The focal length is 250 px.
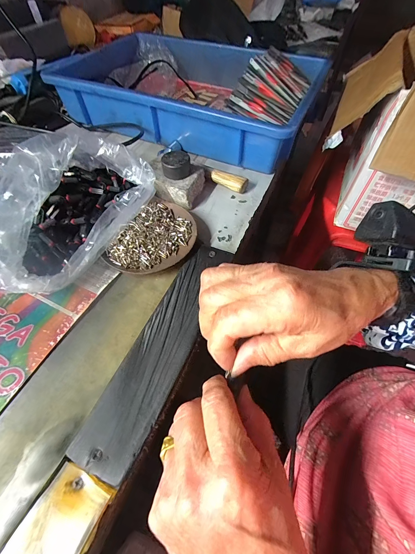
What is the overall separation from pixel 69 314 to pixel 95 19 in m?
0.871

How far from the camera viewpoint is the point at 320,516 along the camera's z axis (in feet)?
0.721

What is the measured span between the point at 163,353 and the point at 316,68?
1.877 feet

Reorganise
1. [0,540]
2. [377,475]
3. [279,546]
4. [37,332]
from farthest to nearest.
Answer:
[37,332] → [377,475] → [0,540] → [279,546]

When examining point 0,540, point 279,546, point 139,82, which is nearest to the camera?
point 279,546

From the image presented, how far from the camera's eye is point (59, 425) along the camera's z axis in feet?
0.658

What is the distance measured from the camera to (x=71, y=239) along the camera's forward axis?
29.4cm

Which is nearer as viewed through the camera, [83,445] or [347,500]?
[83,445]

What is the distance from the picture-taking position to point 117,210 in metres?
0.307

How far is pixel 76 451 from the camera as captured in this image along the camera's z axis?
184 mm

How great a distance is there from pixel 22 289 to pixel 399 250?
0.319 metres

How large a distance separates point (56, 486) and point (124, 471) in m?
0.050

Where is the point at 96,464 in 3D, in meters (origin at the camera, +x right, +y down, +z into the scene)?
(-0.080, 0.135, 0.181)

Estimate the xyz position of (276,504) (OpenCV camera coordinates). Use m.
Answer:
(0.033, 0.110, 0.121)

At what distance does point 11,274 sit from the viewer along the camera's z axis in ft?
0.767

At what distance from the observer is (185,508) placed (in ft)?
0.372

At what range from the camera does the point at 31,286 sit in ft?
0.782

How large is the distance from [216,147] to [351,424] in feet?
1.318

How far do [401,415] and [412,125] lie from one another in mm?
350

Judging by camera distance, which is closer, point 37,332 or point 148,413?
point 148,413

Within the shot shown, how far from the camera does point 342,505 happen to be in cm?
21.0

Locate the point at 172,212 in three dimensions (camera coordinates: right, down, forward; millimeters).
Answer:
(-46, -84, 325)

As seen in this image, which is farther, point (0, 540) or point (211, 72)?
point (211, 72)
